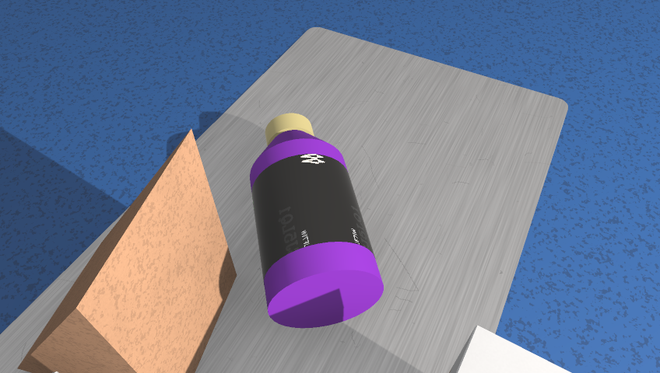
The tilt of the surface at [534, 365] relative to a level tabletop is 0 degrees.
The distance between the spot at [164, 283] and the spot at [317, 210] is 77 millimeters.
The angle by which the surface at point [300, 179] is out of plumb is 85 degrees.
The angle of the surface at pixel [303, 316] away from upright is 0 degrees.
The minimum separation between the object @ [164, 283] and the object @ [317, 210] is 15 millimeters.
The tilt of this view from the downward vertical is 40 degrees.
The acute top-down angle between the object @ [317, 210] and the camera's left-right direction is 78 degrees.
